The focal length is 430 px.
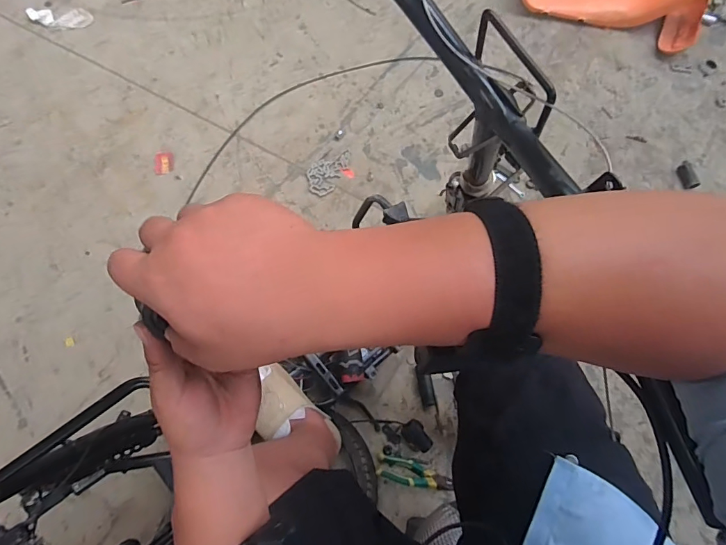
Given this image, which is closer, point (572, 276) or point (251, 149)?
point (572, 276)

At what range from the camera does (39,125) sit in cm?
128.0

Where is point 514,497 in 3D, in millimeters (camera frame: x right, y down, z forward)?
(178, 264, 501)

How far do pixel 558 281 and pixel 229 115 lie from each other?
4.281 ft

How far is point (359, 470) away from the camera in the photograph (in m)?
0.920

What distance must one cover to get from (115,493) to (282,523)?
0.827m

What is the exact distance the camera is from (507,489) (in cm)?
51.4

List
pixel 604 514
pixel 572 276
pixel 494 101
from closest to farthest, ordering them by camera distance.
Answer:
pixel 572 276 < pixel 494 101 < pixel 604 514

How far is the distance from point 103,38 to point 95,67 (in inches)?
5.06

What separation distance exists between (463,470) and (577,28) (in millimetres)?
1530

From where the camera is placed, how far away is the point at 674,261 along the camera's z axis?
186 millimetres

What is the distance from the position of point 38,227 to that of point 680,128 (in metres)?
1.893

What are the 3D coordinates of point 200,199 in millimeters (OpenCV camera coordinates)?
(-456, -204, 1201)

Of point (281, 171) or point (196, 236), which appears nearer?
point (196, 236)

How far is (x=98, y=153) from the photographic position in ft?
4.066

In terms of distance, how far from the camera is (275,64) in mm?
1381

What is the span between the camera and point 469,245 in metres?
0.201

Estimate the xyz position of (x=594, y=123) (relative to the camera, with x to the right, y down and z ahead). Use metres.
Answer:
(0.710, -0.457, 1.310)

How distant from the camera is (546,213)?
0.209 meters

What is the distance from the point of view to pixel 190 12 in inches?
57.01

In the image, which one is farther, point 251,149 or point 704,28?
point 704,28

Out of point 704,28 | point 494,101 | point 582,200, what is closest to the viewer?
point 582,200

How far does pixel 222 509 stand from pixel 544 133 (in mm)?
1362
